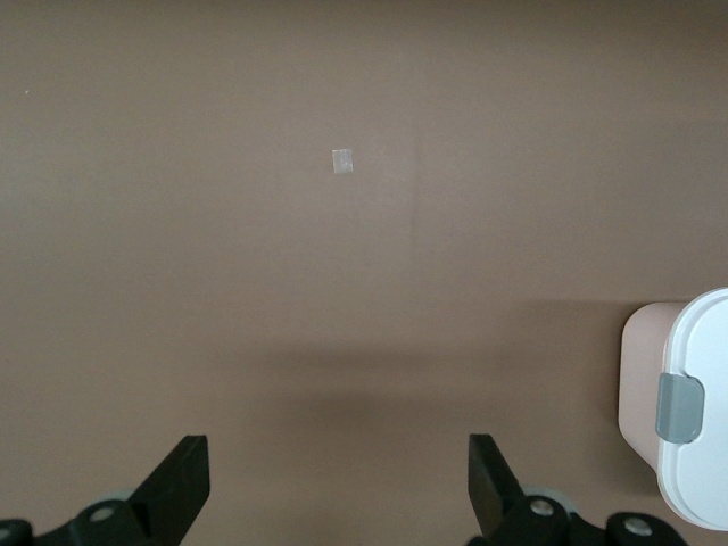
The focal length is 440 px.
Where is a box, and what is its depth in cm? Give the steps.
Position in the image: (695, 416)
Endpoints: (673, 304), (673, 510)
Span in the image = 510 − 304 = 206 px
Actual span ≈ 21.5 cm
Depth = focal length × actual span ÷ span in the image = 440 × 21.5 ÷ 206 = 45.9 cm
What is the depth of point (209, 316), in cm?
58.8
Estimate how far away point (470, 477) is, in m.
0.149
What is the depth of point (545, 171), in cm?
55.7
